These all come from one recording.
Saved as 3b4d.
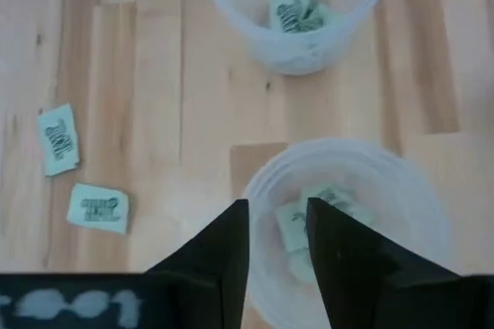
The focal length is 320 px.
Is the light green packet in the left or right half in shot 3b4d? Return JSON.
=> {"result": "left"}
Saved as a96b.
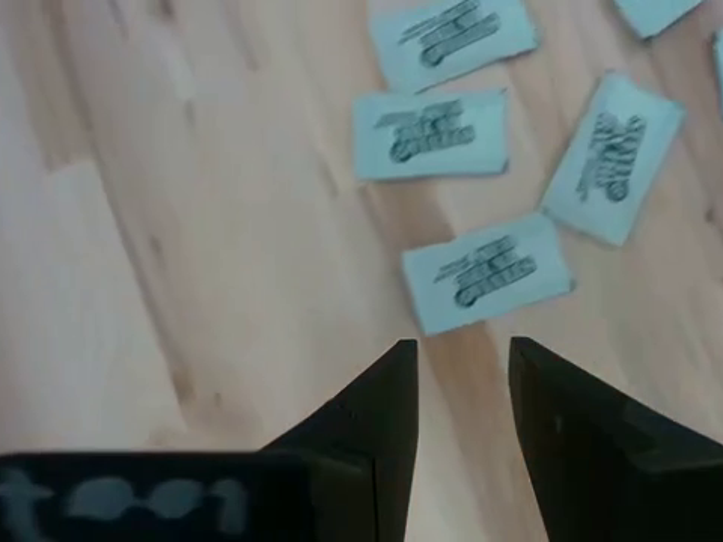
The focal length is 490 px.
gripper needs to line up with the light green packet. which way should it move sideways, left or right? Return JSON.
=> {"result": "right"}
